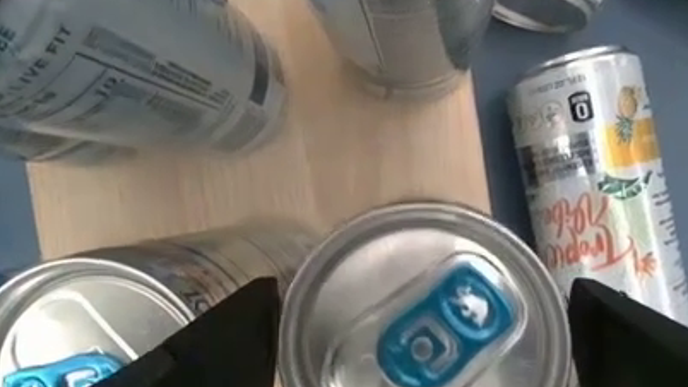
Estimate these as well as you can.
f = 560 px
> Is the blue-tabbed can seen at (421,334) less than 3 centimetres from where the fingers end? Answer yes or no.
Yes.
